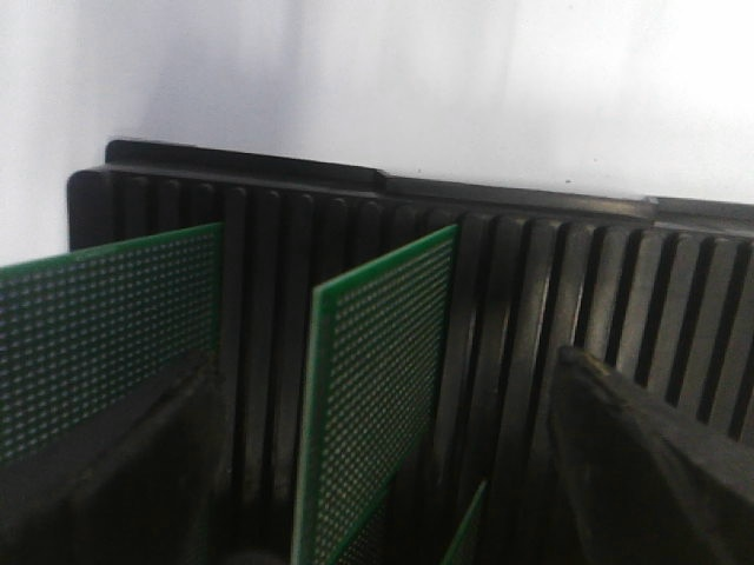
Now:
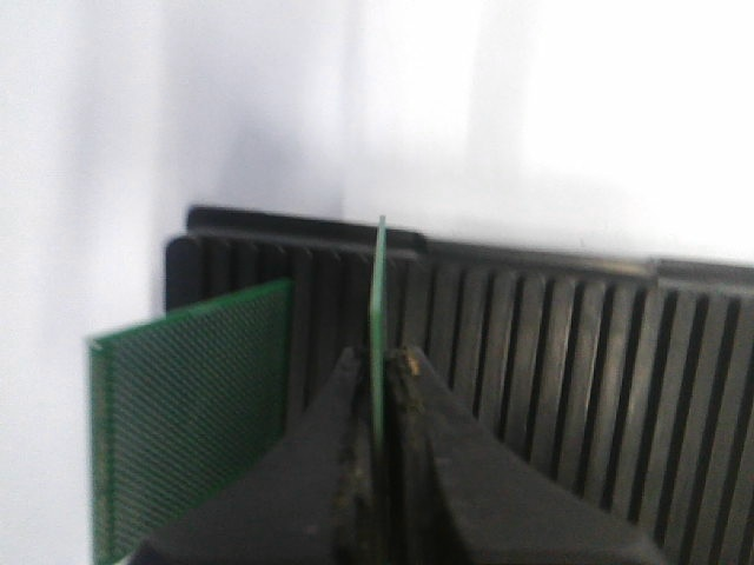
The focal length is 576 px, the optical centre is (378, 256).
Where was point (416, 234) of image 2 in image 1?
[374, 170]
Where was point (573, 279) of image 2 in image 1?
[555, 221]
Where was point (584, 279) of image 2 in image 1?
[569, 221]
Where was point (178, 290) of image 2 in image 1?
[85, 234]
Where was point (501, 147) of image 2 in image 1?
[475, 66]
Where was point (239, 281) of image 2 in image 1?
[159, 224]
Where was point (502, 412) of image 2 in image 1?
[470, 374]
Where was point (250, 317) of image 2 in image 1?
[165, 264]
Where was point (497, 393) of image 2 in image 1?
[465, 353]
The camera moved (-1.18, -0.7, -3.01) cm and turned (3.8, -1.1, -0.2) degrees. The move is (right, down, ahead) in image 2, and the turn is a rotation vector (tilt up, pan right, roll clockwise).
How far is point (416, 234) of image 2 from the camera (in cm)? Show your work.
Same point in image 1: (374, 170)
Lens distortion: small
Without the rotation = (374, 170) rotated by (-3.8, 1.1, 0.2) degrees = (385, 209)
Shift in x = 385 - 416 = -31 px
Pixels from centre = 385 - 378 = 7 px
Depth = (focal length * move right - pixels from centre * move ahead) / shift = (576 * (-1.18) - 7 * (-3.01)) / (-31) = (-679.68 - (-21.07)) / (-31) = -658.61 / (-31) = 21.2 cm
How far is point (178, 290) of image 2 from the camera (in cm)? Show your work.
Same point in image 1: (85, 234)
Lens distortion: small
Without the rotation = (85, 234) rotated by (-3.8, 1.1, 0.2) degrees = (99, 271)
Shift in x = 99 - 178 = -79 px
Pixels from centre = 99 - 378 = -279 px
Depth = (focal length * move right - pixels from centre * move ahead) / shift = (576 * (-1.18) - (-279) * (-3.01)) / (-79) = (-679.68 - 839.79) / (-79) = -1519.47 / (-79) = 19.2 cm
